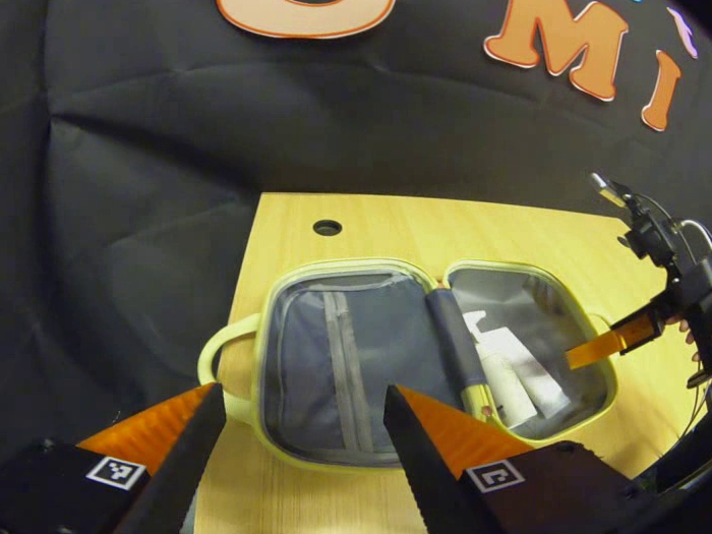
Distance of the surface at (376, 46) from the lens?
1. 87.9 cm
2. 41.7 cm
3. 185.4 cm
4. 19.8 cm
2
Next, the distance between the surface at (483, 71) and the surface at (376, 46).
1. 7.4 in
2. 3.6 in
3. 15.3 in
1
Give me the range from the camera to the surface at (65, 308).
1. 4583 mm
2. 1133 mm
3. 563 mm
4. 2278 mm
3
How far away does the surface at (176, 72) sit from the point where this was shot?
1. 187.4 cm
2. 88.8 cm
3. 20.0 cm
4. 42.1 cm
4
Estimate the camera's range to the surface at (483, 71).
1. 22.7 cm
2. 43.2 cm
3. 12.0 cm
2
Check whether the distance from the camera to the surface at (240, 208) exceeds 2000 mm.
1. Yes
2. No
2
